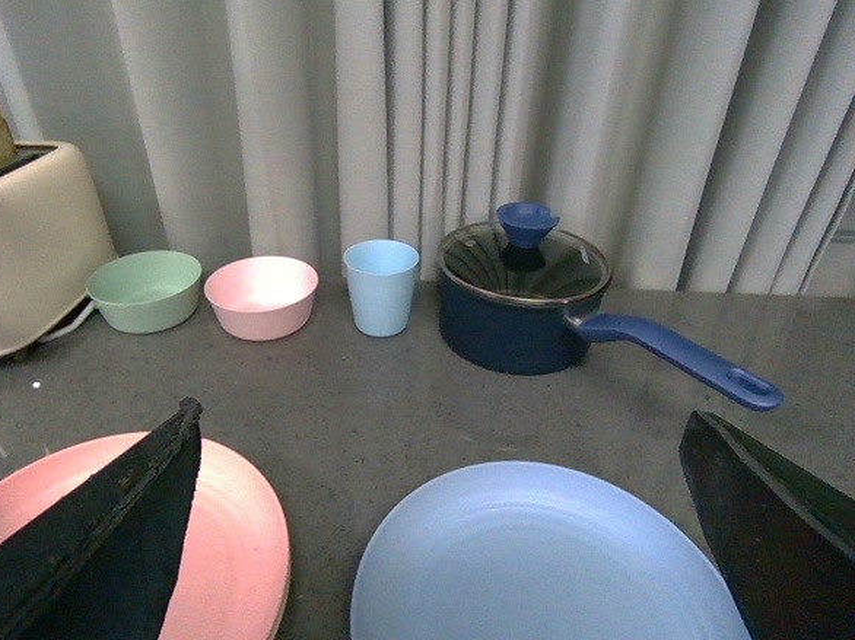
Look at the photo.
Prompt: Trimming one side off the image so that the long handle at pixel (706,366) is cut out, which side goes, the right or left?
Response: right

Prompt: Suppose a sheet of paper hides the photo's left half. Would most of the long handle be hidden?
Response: no

